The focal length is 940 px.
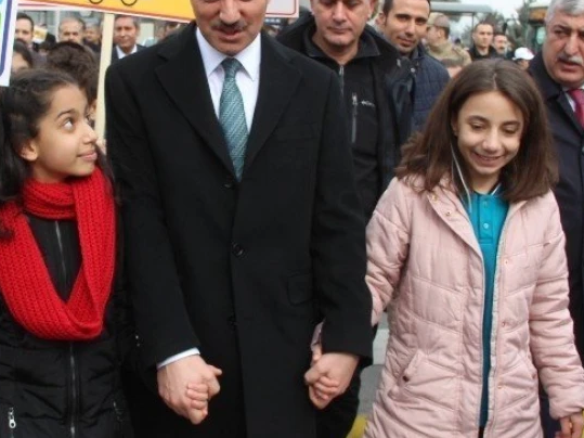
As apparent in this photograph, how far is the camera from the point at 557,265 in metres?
2.85

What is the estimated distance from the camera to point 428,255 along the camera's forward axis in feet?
8.91

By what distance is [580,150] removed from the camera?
335cm

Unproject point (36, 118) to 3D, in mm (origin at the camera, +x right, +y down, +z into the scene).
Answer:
(-620, -244, 2230)

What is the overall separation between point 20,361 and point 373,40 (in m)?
2.17

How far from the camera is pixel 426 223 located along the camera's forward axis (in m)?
2.74

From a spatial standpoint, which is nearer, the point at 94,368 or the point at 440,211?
the point at 94,368

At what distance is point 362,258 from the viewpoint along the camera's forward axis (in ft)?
7.86

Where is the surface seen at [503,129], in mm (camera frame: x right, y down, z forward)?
(587, -251, 2730)

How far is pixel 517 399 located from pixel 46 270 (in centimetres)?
140

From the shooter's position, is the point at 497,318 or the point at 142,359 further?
the point at 497,318

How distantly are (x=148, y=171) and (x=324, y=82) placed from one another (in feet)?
1.61

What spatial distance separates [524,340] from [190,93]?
1.24m

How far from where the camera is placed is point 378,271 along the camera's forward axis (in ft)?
9.07

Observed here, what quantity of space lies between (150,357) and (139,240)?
0.93 ft

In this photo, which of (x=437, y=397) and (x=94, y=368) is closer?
(x=94, y=368)

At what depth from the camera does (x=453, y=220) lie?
2.69 metres

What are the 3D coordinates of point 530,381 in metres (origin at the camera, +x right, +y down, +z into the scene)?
(0.67, 0.46, 2.79)

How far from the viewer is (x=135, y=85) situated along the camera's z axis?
7.51 feet

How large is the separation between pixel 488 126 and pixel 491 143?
59 millimetres

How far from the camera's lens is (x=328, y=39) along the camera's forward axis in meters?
3.74
